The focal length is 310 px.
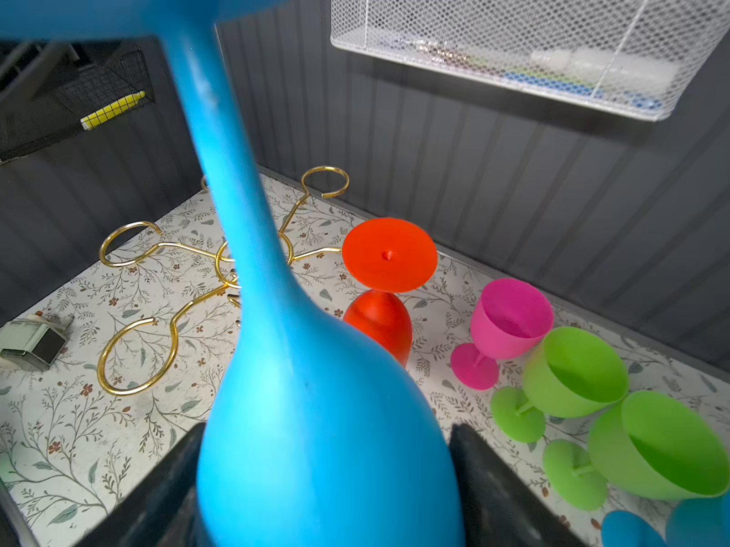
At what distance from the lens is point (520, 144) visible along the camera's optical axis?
51.1 centimetres

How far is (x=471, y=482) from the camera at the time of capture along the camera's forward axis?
0.081 m

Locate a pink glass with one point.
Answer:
(508, 317)

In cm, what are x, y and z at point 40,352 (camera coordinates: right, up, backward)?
(-52.7, -12.1, -44.6)

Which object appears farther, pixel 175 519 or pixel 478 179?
pixel 478 179

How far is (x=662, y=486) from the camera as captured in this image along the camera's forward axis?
0.304 m

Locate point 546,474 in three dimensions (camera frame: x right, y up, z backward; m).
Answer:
(0.239, -0.251, -0.443)

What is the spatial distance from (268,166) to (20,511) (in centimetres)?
79.6

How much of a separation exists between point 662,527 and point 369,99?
2.358 feet

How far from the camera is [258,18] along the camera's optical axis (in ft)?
1.941

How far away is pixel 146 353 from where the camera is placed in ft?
1.625

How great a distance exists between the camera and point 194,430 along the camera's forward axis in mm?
85

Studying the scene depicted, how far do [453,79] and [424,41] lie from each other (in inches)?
4.71

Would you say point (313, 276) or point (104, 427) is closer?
point (104, 427)

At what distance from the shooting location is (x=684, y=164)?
1.425ft

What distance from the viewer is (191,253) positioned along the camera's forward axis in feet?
2.088

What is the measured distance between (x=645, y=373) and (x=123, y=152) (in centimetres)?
105.9
